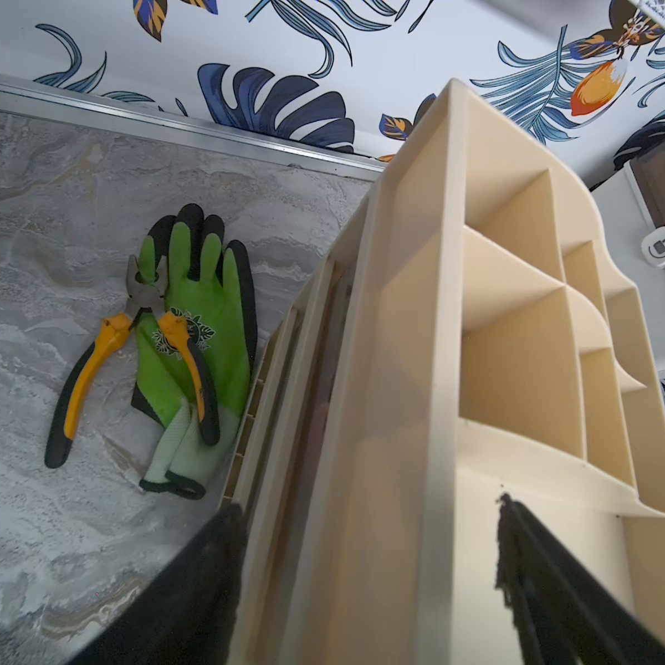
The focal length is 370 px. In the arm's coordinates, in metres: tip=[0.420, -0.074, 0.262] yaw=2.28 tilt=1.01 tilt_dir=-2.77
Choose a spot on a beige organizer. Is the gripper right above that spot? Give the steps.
Beige organizer: at (458, 375)
Going straight down, the gripper lands at: (374, 524)
Offset right in the picture: about 0.010 m
Offset up in the picture: about 0.031 m
Picture right, in the arm's axes = (cos(yaw), sin(yaw)) = (cos(2.28), sin(2.28)) = (-0.651, 0.759)
Picture up, in the arm's axes = (-sin(yaw), cos(yaw)) = (-0.759, -0.651)
Move = offset right * picture right + offset up * picture up = 0.010 * (-0.651, 0.759) + 0.031 * (-0.759, -0.651) = (-0.030, -0.013) m
New position = tip + move = (0.420, -0.074) + (-0.030, -0.013) = (0.390, -0.087) m
Length of the move = sqrt((-0.030)^2 + (-0.013)^2) = 0.033 m
Lined up (within 0.02 m)? 0.033 >= 0.02, so no
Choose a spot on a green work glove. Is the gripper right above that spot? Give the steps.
Green work glove: at (210, 280)
Going straight down, the gripper lands at: (374, 524)
Offset right in the picture: about -0.046 m
Offset up in the picture: about 0.180 m
Picture right, in the arm's axes = (cos(yaw), sin(yaw)) = (cos(2.28), sin(2.28)) = (-0.651, 0.759)
Picture up, in the arm's axes = (-sin(yaw), cos(yaw)) = (-0.759, -0.651)
Move = offset right * picture right + offset up * picture up = -0.046 * (-0.651, 0.759) + 0.180 * (-0.759, -0.651) = (-0.107, -0.152) m
New position = tip + move = (0.420, -0.074) + (-0.107, -0.152) = (0.313, -0.226) m
Length of the move = sqrt((-0.107)^2 + (-0.152)^2) = 0.186 m
Lined up (within 0.02 m)? 0.186 >= 0.02, so no
